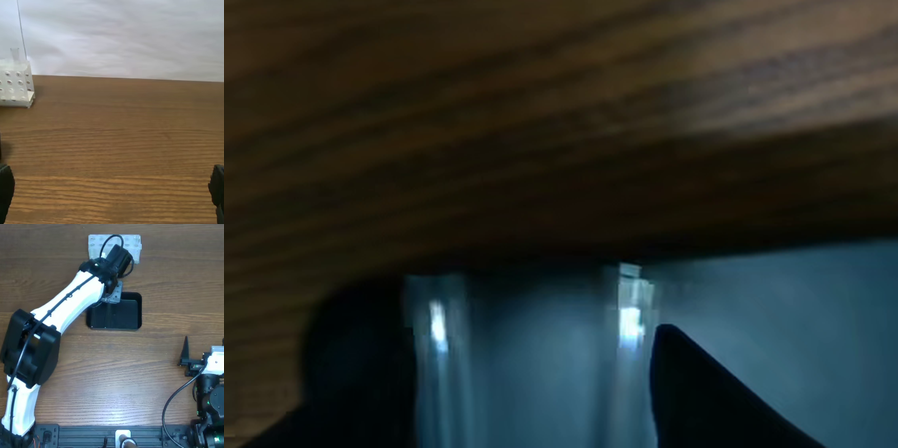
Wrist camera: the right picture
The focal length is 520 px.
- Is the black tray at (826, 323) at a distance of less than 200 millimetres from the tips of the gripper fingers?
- Yes
